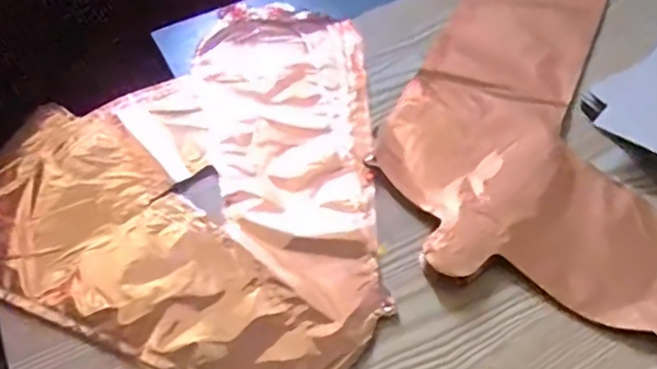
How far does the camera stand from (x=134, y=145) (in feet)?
1.69

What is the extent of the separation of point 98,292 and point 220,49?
0.915ft

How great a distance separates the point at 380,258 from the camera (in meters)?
0.46

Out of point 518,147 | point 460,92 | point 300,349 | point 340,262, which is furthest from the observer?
point 460,92

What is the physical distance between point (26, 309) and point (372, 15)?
0.43 meters

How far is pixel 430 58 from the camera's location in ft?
1.96

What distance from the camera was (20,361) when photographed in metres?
0.40

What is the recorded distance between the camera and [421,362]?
40.9cm

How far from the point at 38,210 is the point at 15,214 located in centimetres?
1.9

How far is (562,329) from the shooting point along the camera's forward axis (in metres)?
0.42

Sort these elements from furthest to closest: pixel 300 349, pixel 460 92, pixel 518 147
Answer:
pixel 460 92, pixel 518 147, pixel 300 349

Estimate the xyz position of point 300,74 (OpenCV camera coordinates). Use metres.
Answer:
(-0.026, -0.103, 0.570)

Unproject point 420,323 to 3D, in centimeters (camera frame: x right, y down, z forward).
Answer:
(6.1, 9.4, 42.5)

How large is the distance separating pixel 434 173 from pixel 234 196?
159 millimetres

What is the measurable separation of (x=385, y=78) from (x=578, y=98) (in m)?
0.17

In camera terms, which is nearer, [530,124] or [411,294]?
[411,294]

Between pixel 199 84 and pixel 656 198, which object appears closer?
pixel 656 198

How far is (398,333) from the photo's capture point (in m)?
0.42

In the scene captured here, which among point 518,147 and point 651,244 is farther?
point 518,147

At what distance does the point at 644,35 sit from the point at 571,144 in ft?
0.58

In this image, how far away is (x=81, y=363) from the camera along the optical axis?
1.321ft

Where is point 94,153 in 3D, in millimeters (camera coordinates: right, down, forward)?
(-200, -27, 508)

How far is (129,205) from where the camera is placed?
0.48m
